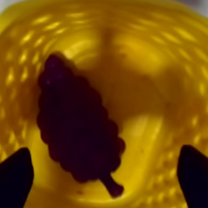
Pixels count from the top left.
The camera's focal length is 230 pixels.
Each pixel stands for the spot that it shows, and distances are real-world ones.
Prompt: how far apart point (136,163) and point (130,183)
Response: 0.024 m.

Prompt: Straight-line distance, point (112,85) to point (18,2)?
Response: 0.117 m.

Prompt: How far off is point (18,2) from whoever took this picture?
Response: 0.188 m.

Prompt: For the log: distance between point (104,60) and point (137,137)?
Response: 0.076 m.

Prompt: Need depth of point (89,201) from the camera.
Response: 0.228 m.

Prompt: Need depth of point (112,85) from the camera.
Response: 0.196 m.

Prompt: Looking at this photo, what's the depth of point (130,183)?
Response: 0.220 m.

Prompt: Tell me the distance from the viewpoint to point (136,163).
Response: 0.213 m.

